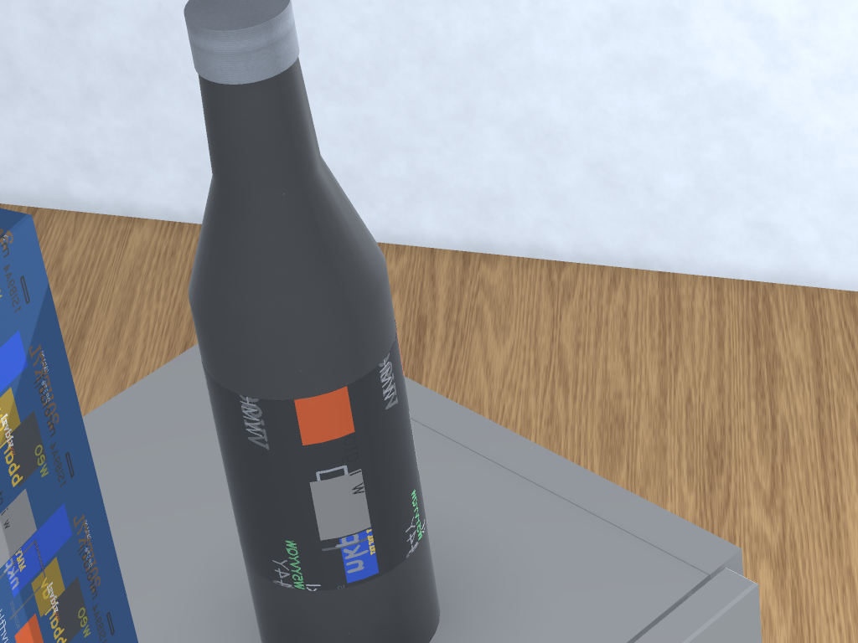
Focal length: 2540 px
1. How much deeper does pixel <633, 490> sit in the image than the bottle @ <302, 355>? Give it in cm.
261.9 cm.
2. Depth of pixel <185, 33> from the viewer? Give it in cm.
About 380.7 cm from the camera.
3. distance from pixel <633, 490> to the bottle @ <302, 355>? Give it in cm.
Best guess: 264.6 cm.
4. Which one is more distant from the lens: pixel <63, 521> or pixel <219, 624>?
I'd go with pixel <219, 624>.
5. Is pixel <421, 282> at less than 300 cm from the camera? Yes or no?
no
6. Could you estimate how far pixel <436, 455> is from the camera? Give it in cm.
Roughly 90.6 cm from the viewpoint.
